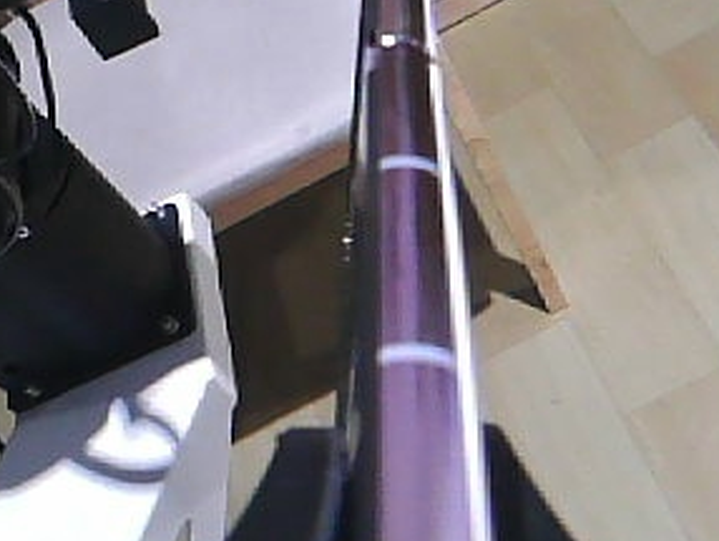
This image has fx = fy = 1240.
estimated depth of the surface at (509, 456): 11.0 centimeters
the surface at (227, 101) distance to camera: 117.9 centimeters
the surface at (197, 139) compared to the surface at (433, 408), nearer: The surface at (433, 408)
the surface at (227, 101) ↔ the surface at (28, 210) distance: 71.2 centimeters
